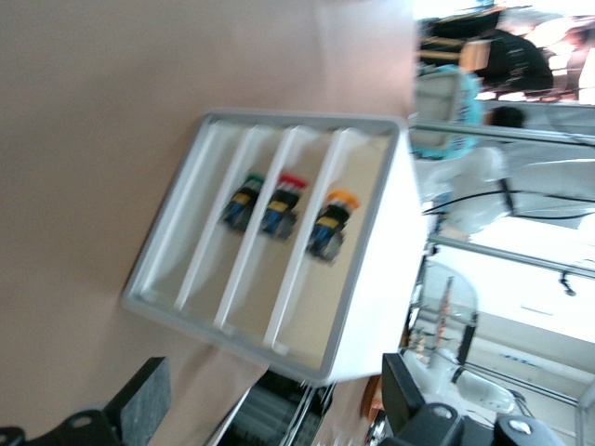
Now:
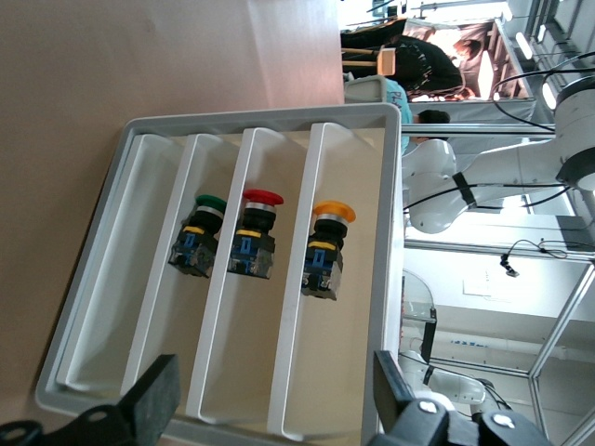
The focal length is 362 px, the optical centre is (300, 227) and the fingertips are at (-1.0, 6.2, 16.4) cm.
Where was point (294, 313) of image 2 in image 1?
[295, 269]
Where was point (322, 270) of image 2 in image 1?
[321, 242]
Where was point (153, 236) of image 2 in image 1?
[211, 200]
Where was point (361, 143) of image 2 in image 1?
[373, 148]
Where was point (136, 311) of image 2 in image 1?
[192, 253]
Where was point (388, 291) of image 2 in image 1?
[363, 262]
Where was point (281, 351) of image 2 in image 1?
[281, 293]
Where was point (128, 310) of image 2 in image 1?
[188, 252]
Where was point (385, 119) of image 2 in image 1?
[391, 132]
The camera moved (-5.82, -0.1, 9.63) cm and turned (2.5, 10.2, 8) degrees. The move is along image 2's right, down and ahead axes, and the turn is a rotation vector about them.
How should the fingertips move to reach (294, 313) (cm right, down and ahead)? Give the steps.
Same point in image 1: (295, 269)
Lens distortion: small
Corrected for the turn = (295, 269) rotated by (-2.5, -10.2, -8) degrees = (237, 291)
Disparity in x = 237 - 294 = -57 px
Pixels from centre = 237 - 300 = -63 px
Depth = (focal length * move right - pixels from centre * move ahead) / disparity = (362 * (-5.82) - (-63) * 9.63) / (-57) = (-2106.84 - (-606.69)) / (-57) = -1500.15 / (-57) = 26.3 cm
Right of the camera = (x - centre x) * depth / focal length = (294 - 300) * 26.3 / 362 = -0.4 cm
Down from the camera = (y - centre y) * depth / focal length = (313 - 227) * 26.3 / 362 = 6.2 cm
From the fingertips = (right, down, depth) - fingertips = (-0.4, 6.2, 26.3) - (-1.0, 6.2, 16.4) = (0.6, 0.0, 9.9) cm
Between the fingers? no
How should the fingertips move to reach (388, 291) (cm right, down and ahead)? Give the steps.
Same point in image 1: (363, 262)
Lens distortion: small
Corrected for the turn = (363, 262) rotated by (-2.5, -10.2, -8) degrees = (304, 273)
Disparity in x = 304 - 388 = -84 px
Pixels from centre = 304 - 300 = 4 px
Depth = (focal length * move right - pixels from centre * move ahead) / disparity = (362 * (-5.82) - 4 * 9.63) / (-84) = (-2106.84 - 38.52) / (-84) = -2145.36 / (-84) = 25.5 cm
Right of the camera = (x - centre x) * depth / focal length = (388 - 300) * 25.5 / 362 = 6.2 cm
Down from the camera = (y - centre y) * depth / focal length = (291 - 227) * 25.5 / 362 = 4.5 cm
From the fingertips = (right, down, depth) - fingertips = (6.2, 4.5, 25.5) - (-1.0, 6.2, 16.4) = (7.2, -1.7, 9.1) cm
Between the fingers? no
